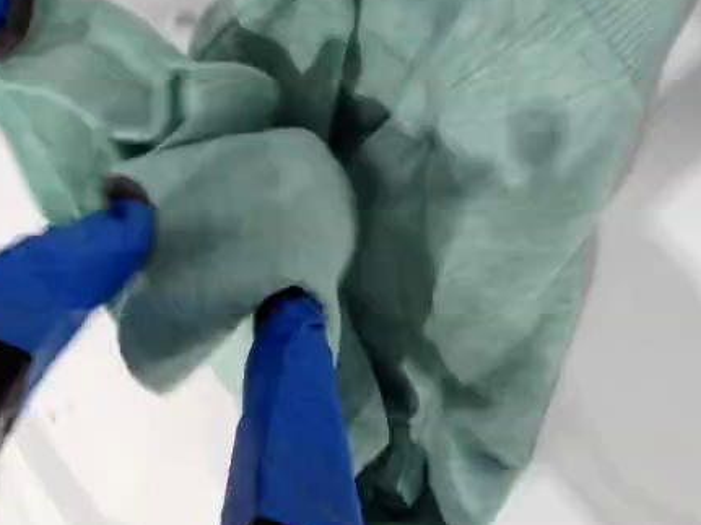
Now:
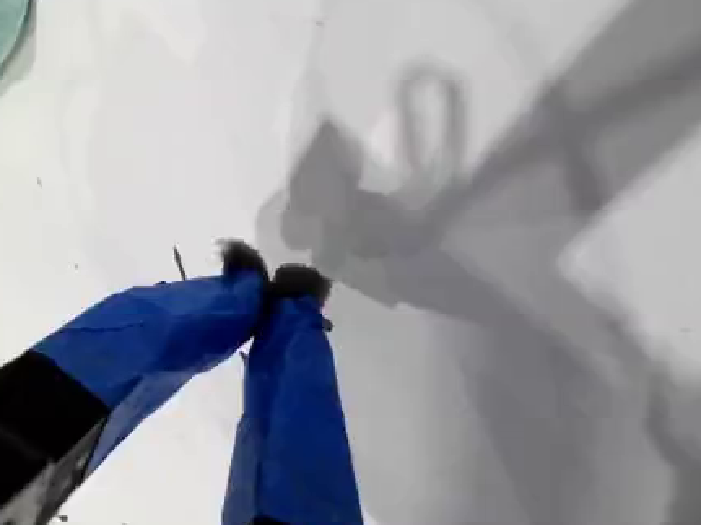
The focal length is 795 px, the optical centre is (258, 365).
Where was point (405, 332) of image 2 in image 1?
out of view
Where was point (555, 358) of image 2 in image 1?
out of view
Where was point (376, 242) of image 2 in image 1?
out of view
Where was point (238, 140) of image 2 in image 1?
out of view
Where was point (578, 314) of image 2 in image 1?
out of view
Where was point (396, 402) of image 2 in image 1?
out of view
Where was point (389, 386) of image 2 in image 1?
out of view
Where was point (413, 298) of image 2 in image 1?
out of view
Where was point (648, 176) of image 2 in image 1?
out of view
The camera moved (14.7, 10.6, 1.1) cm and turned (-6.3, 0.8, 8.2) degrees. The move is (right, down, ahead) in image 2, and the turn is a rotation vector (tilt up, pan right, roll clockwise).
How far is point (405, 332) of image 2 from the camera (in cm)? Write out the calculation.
Same point in image 1: out of view, so can't triangulate
Estimated depth ≈ 16.1 cm
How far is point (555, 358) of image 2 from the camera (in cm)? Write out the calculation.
Same point in image 1: out of view, so can't triangulate
Estimated depth ≈ 14.0 cm
